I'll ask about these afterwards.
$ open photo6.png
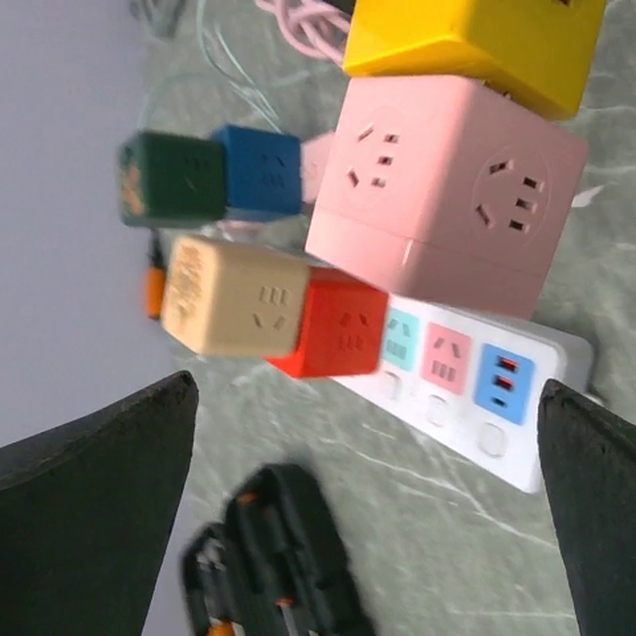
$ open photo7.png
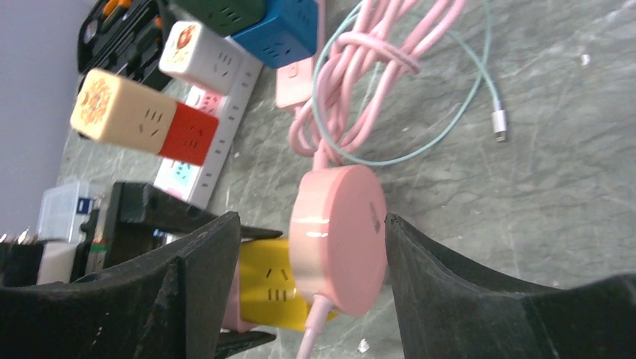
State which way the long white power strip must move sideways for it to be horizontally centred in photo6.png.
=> left
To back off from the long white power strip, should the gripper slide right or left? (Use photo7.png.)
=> right
